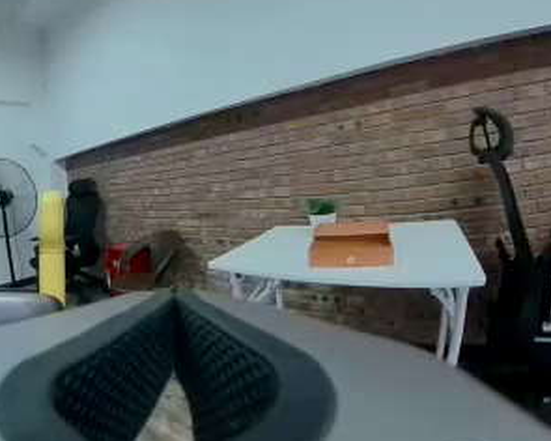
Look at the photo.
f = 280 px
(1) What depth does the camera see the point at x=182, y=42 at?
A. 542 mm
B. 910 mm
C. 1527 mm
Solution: C
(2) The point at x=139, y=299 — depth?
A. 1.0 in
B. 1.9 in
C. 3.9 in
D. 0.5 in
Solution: C
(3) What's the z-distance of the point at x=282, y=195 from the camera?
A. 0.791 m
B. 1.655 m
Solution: B
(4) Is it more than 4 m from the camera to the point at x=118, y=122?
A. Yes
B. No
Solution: B
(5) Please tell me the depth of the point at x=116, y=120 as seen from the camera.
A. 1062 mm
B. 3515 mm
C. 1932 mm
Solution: C
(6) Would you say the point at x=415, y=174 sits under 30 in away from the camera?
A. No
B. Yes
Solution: A
